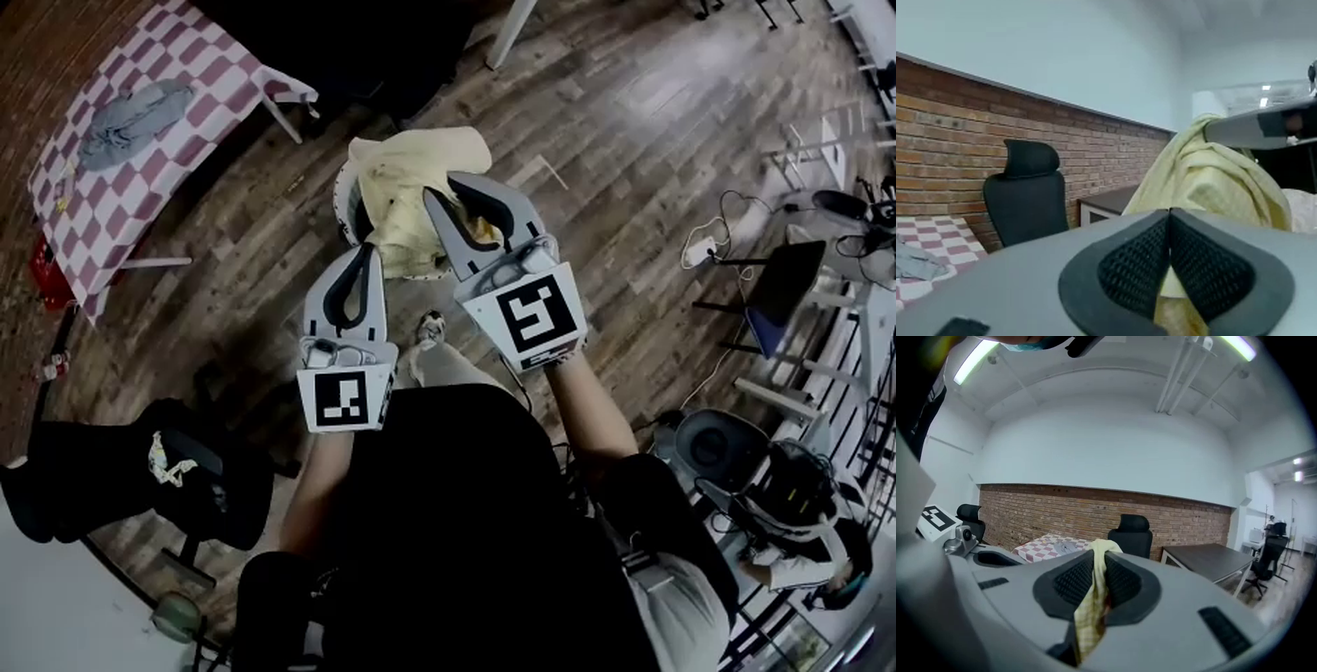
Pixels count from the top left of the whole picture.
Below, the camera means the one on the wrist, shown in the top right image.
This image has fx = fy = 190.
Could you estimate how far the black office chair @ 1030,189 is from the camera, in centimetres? 93.9 centimetres
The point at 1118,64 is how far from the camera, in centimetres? 149.6 centimetres
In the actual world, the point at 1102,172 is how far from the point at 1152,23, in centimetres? 176.2 centimetres
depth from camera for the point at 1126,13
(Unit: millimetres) 1444 millimetres
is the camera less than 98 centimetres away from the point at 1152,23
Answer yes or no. no
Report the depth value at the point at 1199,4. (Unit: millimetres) 1765 millimetres
